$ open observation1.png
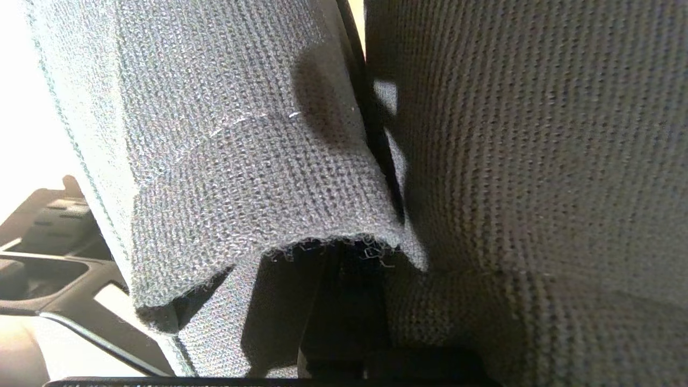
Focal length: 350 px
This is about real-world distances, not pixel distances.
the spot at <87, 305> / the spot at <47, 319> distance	0.024m
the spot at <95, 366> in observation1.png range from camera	0.249m
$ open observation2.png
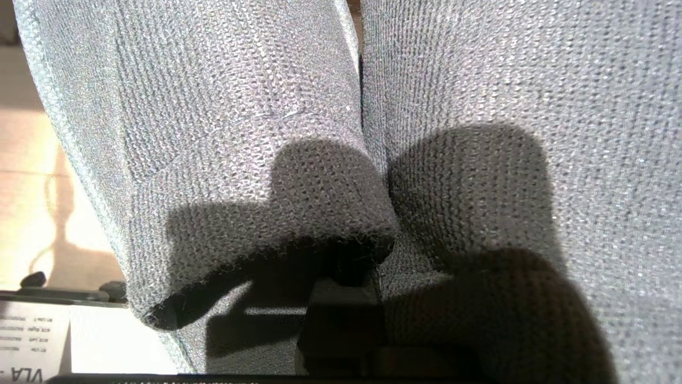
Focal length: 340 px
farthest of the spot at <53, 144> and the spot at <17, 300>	the spot at <53, 144>
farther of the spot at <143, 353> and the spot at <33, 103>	the spot at <33, 103>
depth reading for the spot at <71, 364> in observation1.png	0.249m
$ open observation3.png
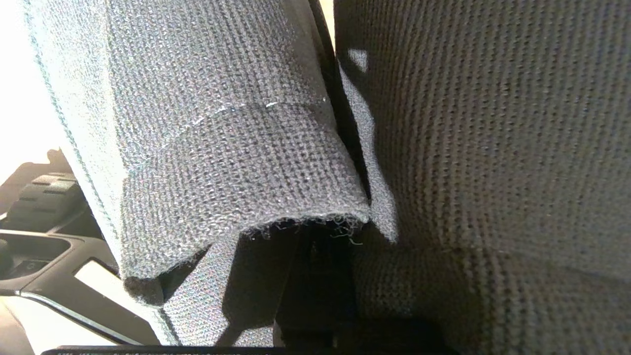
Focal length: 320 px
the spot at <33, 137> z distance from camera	0.431m
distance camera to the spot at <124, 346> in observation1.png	0.249m
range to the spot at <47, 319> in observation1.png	0.241m
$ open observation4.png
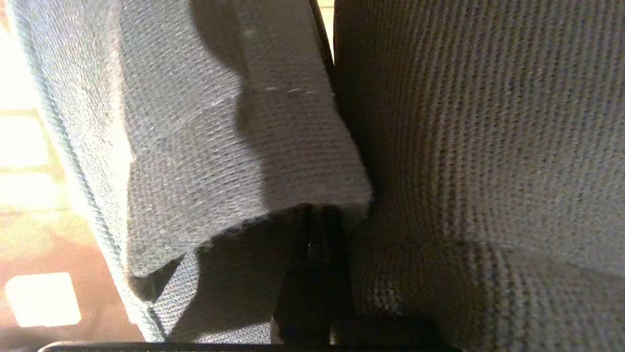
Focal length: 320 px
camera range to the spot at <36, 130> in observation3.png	0.427m
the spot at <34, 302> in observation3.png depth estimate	0.234m
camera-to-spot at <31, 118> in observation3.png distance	0.421m
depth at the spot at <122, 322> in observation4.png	0.395m
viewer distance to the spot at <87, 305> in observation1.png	0.259m
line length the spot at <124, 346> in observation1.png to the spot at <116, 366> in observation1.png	0.015m
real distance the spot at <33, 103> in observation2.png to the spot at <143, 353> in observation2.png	0.580m
